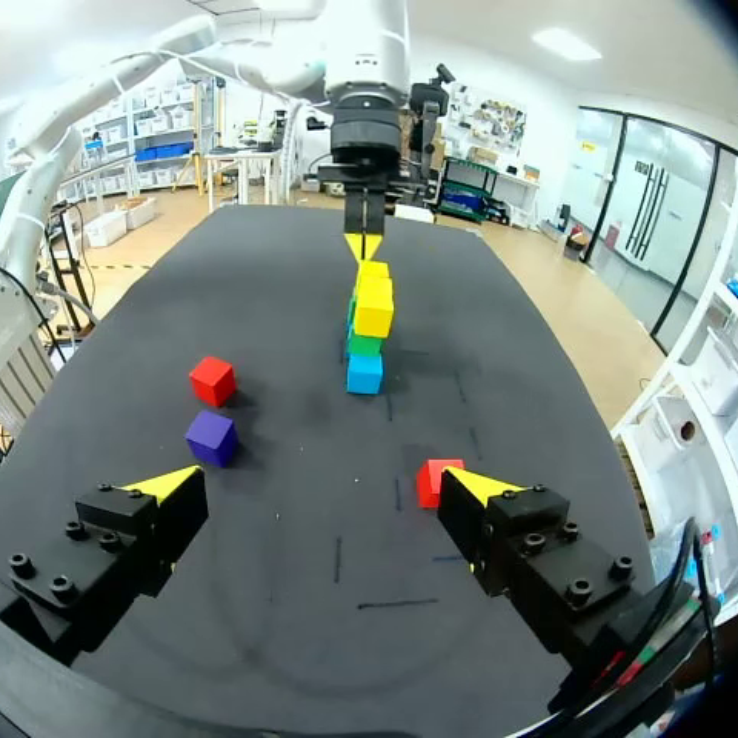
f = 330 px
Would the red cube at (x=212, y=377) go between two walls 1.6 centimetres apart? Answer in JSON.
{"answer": false}
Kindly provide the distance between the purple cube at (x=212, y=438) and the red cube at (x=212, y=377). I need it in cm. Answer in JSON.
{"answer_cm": 6.6}
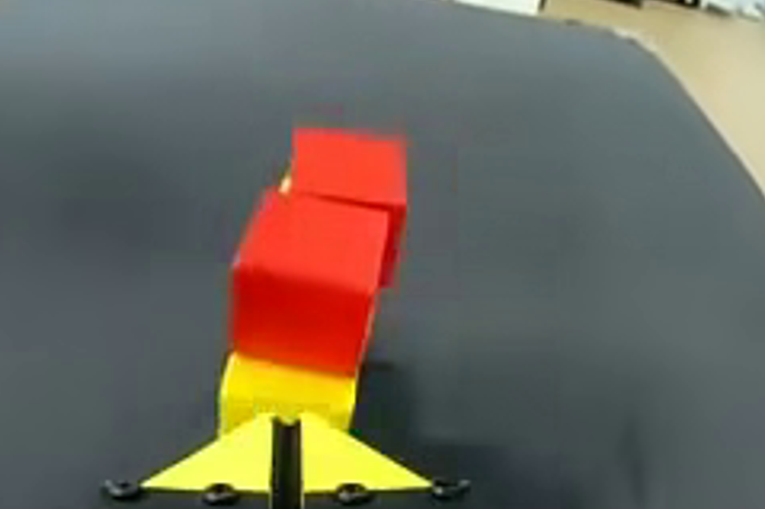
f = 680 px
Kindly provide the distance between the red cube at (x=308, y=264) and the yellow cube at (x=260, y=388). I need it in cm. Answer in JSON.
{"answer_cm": 3.5}
